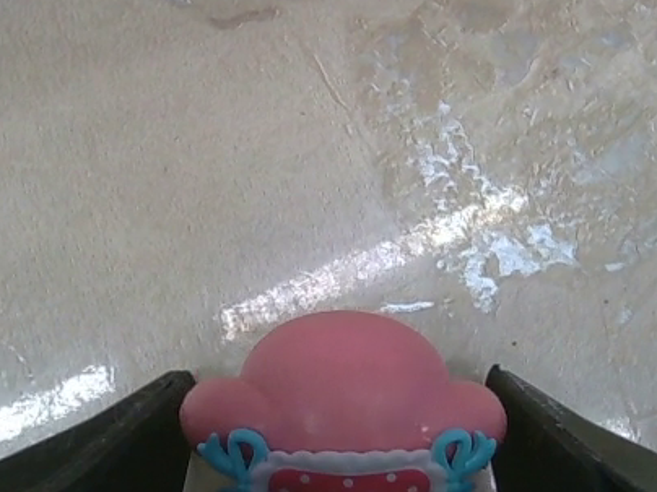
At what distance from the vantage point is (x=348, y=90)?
16.7 centimetres

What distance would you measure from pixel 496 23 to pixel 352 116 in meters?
0.046

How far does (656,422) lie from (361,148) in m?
0.100

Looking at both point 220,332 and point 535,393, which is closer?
point 535,393

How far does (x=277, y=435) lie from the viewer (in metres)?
0.101

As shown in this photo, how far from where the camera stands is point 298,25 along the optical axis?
0.170 m

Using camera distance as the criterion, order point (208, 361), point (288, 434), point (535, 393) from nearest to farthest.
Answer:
point (288, 434), point (535, 393), point (208, 361)

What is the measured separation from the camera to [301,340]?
112 millimetres

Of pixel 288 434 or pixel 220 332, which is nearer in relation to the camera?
pixel 288 434

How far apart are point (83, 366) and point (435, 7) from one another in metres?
0.127

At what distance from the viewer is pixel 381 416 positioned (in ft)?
0.330

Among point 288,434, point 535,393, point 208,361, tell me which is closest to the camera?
point 288,434

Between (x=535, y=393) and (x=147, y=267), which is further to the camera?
(x=147, y=267)

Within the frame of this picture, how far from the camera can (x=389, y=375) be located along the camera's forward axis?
0.346 feet

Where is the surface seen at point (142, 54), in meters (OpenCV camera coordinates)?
(-0.047, -0.048, 0.168)

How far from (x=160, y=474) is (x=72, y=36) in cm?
11.2

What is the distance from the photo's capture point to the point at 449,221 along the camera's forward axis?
16.1 cm

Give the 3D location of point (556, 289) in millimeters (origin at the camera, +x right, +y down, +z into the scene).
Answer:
(57, 11, 158)

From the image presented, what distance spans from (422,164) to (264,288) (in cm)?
5.0

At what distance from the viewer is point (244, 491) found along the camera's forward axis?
0.103 m

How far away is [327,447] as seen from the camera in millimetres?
99

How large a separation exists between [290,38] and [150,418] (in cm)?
10.2

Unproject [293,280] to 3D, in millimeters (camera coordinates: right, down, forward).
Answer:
(-8, 9, 157)
